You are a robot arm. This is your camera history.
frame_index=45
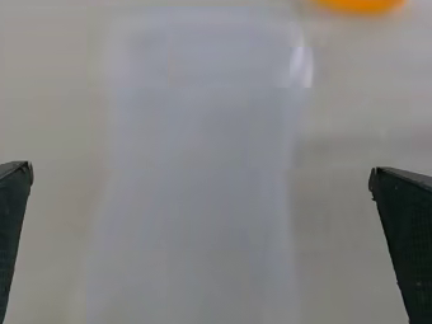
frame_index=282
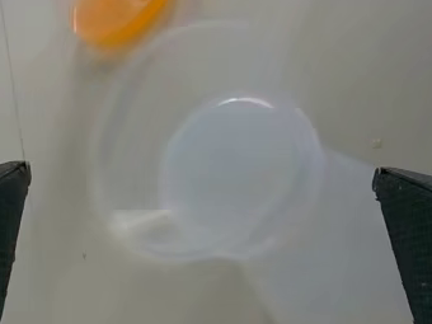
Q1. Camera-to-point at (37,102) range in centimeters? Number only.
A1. 38.3

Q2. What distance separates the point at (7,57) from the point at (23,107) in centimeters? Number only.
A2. 7.8

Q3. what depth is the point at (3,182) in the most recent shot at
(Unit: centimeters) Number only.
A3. 8.1

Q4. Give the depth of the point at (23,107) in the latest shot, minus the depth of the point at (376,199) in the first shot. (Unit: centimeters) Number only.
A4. 28.6

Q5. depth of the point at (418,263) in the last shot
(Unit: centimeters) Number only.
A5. 9.0

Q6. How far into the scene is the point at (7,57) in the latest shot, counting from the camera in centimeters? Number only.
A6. 43.9

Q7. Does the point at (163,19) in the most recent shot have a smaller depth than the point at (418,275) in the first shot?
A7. No

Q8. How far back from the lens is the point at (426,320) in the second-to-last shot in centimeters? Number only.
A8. 8.6

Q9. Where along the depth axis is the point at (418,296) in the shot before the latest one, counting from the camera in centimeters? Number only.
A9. 8.8

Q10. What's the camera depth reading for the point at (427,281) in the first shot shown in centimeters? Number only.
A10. 8.5

